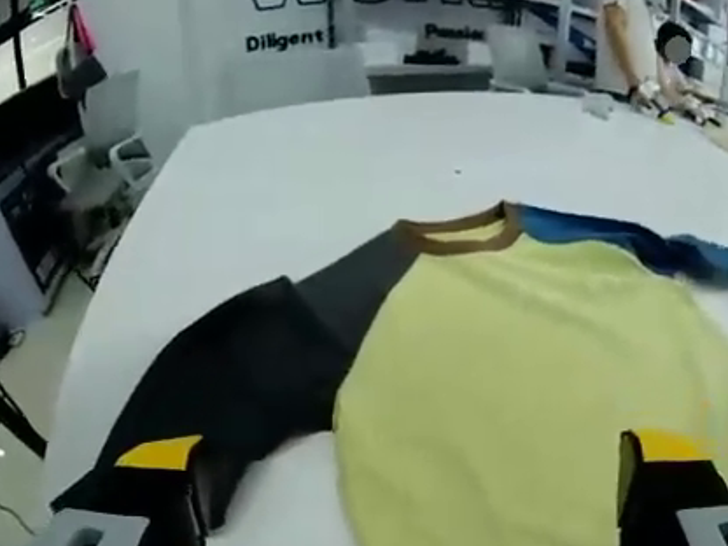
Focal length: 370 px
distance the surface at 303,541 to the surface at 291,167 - 554 millimeters
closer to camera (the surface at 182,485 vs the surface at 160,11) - the surface at 182,485
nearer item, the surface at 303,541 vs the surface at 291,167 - the surface at 303,541
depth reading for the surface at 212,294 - 329 millimeters
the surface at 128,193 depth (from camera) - 1498 millimeters
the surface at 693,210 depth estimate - 491 millimeters
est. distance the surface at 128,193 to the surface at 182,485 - 1846 millimeters
